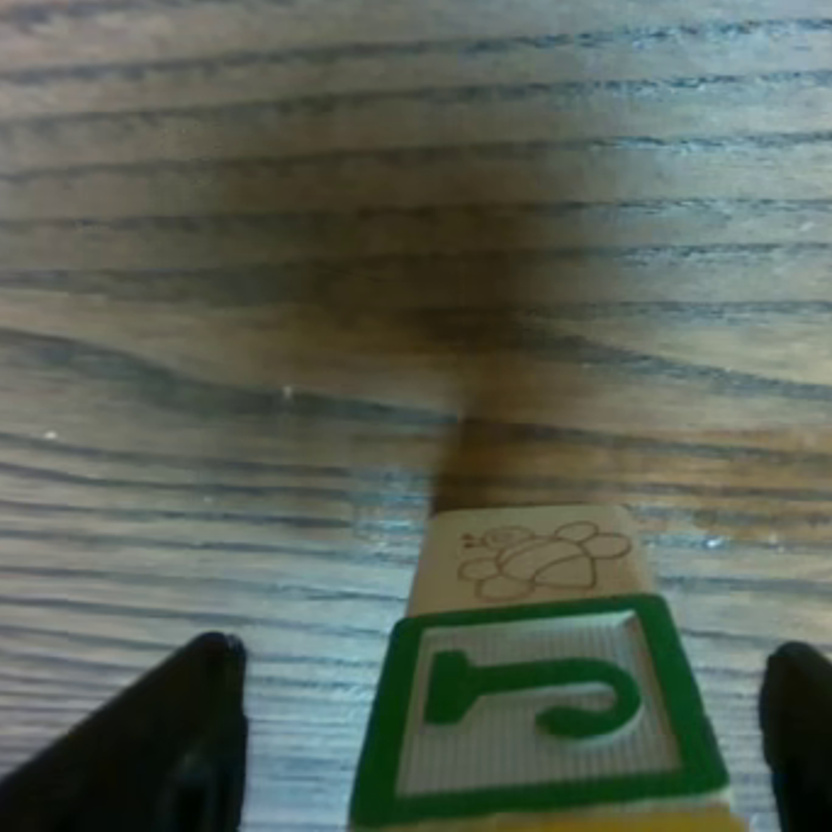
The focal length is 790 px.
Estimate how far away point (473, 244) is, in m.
0.106
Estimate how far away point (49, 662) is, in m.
0.121
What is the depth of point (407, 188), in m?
0.104
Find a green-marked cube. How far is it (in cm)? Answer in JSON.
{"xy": [538, 701], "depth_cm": 7.2}
